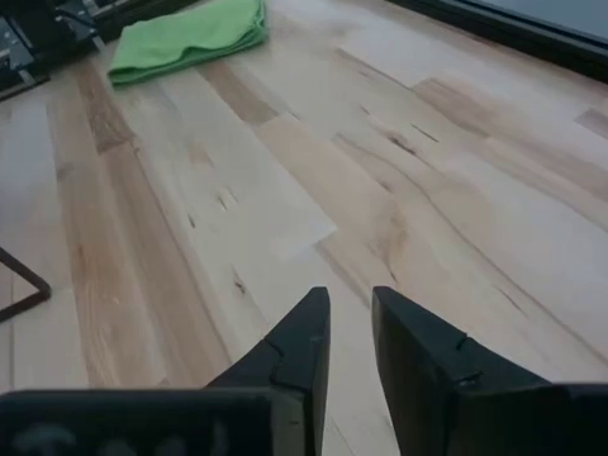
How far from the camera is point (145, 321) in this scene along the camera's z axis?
0.848ft

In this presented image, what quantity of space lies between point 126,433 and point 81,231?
338 mm

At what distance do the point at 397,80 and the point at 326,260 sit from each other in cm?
19.7

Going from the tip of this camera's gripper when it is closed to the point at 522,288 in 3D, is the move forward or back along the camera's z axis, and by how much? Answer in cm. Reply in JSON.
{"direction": "forward", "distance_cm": 10.4}

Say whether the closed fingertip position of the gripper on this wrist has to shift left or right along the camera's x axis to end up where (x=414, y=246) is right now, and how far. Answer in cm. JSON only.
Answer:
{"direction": "right", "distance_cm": 5.4}

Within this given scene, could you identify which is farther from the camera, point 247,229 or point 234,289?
point 247,229

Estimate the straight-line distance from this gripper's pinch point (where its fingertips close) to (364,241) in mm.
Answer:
151

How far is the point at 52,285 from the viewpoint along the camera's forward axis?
11.78 inches

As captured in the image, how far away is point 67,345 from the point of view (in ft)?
0.854

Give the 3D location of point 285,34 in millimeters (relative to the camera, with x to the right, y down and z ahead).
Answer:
(-21, -223, 475)

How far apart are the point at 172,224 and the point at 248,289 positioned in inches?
3.70

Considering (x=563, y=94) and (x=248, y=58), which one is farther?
(x=248, y=58)

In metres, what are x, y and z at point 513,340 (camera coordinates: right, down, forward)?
(0.102, 0.055, 0.197)

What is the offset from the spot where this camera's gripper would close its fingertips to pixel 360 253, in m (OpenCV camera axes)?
(0.022, -0.003, 0.143)

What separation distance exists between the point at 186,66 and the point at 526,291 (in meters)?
0.429

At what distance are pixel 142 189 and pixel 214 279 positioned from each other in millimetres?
131

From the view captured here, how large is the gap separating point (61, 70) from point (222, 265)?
48.2 cm

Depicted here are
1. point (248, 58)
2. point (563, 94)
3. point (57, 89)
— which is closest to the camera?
point (563, 94)

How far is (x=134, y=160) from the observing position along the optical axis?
1.248 ft

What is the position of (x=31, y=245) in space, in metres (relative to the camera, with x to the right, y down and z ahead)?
(-0.223, 0.014, 0.336)

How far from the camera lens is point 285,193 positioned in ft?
0.996

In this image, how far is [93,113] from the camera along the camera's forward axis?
0.465 meters

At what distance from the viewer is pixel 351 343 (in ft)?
0.709

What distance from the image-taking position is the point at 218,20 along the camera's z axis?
0.514 m

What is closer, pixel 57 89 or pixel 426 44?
pixel 426 44

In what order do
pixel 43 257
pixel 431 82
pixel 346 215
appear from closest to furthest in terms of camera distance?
pixel 346 215 < pixel 43 257 < pixel 431 82

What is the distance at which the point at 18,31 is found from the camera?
22.06 inches
